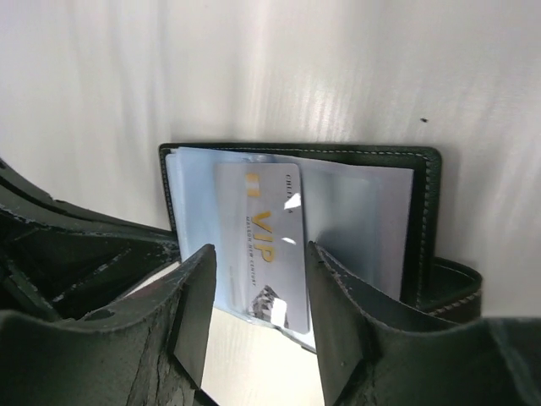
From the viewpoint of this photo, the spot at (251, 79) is 16.1cm away.
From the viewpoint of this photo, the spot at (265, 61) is 15.3cm away.
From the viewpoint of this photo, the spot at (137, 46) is 21.4cm away.
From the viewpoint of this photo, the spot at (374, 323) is 6.4cm away.
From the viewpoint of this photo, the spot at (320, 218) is 14.6cm away.
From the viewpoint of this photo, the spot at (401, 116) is 12.0cm away.
